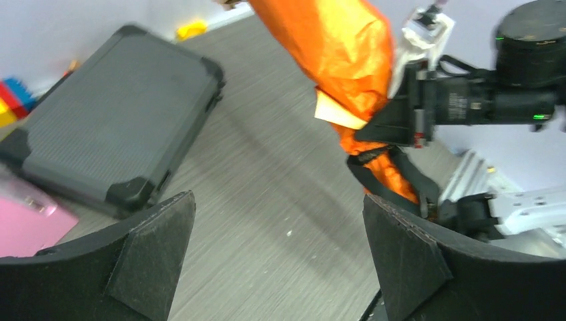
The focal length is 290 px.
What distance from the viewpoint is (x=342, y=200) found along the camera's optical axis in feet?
2.021

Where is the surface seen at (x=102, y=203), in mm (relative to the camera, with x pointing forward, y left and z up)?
(410, 259, -61)

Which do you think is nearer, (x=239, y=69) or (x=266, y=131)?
(x=266, y=131)

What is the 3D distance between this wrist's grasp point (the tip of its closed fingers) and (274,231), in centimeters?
40.8

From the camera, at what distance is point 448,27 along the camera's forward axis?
308 millimetres

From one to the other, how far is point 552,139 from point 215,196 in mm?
771

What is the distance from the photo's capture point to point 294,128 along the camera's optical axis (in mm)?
674

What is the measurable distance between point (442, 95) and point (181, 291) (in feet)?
1.501

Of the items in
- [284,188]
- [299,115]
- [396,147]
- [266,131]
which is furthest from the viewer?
[299,115]

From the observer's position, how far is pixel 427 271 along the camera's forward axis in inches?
3.26

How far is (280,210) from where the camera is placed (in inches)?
22.28

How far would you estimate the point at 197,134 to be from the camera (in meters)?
0.588

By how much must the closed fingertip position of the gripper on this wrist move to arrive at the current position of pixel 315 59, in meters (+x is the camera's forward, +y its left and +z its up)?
(0.199, -0.042, 0.141)

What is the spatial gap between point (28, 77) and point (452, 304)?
0.718 m

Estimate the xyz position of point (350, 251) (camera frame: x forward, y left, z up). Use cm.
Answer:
(56.5, -13.3, -17.6)

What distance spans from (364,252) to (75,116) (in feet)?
1.822

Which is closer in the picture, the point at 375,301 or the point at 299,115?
the point at 375,301

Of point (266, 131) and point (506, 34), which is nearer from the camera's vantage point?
point (506, 34)

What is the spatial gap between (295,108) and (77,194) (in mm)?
473

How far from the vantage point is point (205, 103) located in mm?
530

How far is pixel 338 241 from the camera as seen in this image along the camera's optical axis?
56.8 cm

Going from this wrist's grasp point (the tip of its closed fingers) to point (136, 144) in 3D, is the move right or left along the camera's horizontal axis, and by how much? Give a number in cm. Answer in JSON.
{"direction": "left", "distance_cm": 22.3}

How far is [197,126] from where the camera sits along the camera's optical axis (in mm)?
552

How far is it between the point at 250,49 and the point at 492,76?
23.50 inches

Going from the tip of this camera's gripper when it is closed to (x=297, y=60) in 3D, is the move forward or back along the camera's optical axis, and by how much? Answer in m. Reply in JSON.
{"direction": "forward", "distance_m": 0.214}

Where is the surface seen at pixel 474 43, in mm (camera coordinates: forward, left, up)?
(653, -438, 268)

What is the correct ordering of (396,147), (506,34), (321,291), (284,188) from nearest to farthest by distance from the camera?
1. (506,34)
2. (396,147)
3. (321,291)
4. (284,188)
